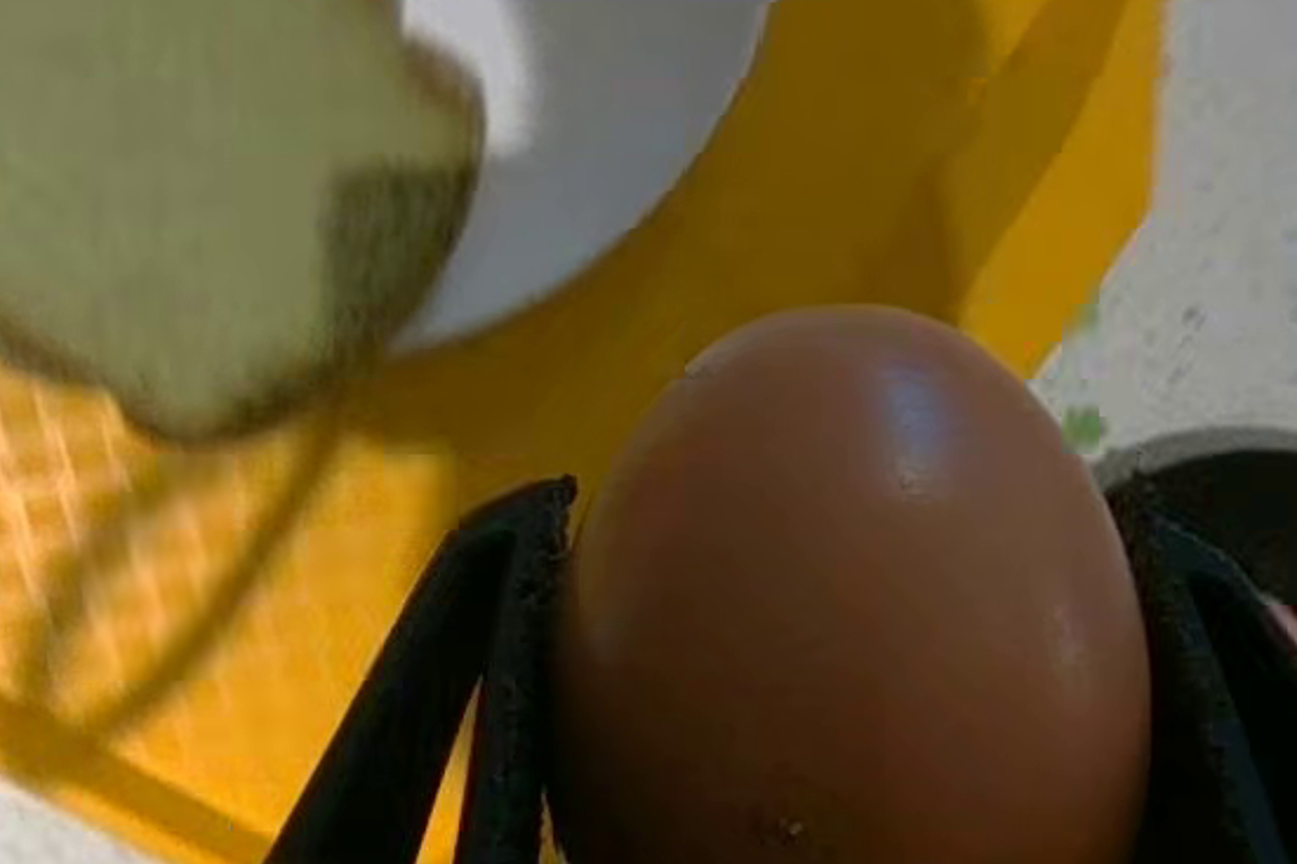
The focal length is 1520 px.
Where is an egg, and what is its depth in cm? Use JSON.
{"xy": [850, 721], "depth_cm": 8.7}
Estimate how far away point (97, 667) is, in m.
0.315
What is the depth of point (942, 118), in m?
0.335
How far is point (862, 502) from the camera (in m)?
0.091
